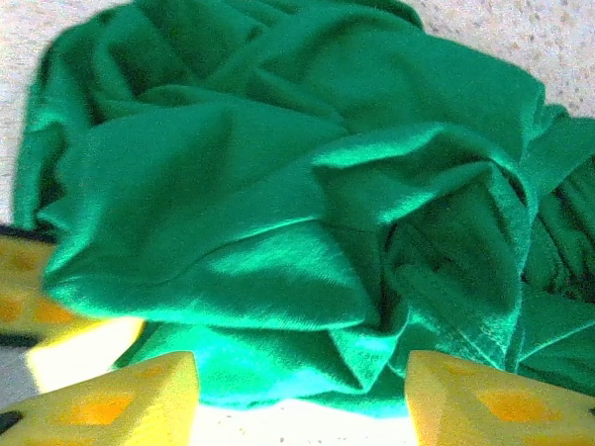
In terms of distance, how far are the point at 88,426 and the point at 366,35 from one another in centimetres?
16.9

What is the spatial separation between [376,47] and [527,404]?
14.5cm

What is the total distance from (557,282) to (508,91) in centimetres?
8.5

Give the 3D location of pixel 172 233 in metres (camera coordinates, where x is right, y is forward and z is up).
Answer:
(-0.038, 0.119, -0.003)

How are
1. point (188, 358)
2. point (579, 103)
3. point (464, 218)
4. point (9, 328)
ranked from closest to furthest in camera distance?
point (188, 358)
point (9, 328)
point (464, 218)
point (579, 103)

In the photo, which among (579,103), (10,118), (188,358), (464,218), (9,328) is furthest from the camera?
(10,118)

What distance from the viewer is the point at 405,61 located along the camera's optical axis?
0.162m

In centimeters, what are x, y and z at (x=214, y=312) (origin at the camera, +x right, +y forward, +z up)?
(-2.4, 11.0, -2.5)

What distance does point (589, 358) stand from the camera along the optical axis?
15.4cm

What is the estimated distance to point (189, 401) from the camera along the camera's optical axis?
88 mm

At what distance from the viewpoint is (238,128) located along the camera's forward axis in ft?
0.448

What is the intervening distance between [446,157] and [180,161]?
9.0 cm

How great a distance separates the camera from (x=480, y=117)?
15.1 centimetres

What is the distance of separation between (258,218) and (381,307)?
1.95 inches

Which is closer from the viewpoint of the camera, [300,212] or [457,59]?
[300,212]

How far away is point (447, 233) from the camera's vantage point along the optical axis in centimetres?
13.1

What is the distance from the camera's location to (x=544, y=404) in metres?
0.066

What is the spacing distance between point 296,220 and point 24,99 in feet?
0.866

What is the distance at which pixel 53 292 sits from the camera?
0.366 feet

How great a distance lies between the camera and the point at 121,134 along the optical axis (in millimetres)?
127

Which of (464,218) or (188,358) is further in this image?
(464,218)

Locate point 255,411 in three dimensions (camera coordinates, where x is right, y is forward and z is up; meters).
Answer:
(-0.024, 0.219, -0.108)

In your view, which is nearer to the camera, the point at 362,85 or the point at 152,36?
the point at 362,85
